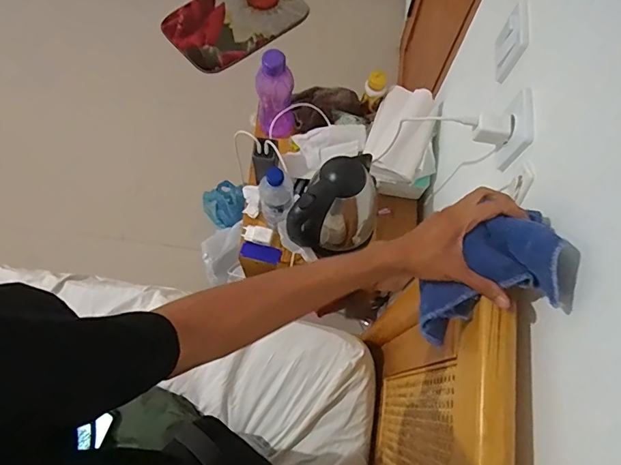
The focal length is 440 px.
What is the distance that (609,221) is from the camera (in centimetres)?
53.8

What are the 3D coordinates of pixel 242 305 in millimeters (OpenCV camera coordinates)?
(-62, 67, 407)

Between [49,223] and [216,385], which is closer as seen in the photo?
[49,223]

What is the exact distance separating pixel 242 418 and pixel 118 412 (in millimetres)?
240

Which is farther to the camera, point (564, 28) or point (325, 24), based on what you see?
point (325, 24)

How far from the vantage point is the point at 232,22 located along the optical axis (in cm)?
193.6

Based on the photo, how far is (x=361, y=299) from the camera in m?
1.523

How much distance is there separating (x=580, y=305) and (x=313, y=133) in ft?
2.153

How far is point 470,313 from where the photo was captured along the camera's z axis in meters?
0.483

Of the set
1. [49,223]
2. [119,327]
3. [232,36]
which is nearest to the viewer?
[119,327]

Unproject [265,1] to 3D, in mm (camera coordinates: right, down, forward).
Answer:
(-200, -1039, 1984)

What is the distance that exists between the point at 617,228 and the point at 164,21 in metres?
1.969

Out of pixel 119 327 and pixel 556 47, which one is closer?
pixel 119 327

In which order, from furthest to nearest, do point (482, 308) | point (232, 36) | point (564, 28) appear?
point (232, 36)
point (564, 28)
point (482, 308)

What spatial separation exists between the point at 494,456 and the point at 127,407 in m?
0.709

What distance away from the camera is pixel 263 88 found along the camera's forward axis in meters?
0.912

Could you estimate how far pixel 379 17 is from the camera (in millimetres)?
2041

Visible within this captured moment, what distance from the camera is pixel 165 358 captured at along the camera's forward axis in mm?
349

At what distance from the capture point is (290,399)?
906 mm

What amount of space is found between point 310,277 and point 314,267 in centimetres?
1.4

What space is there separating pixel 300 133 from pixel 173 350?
752 mm

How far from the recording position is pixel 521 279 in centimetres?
43.3

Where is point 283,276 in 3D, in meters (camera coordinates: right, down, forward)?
(-0.026, 0.042, 0.425)
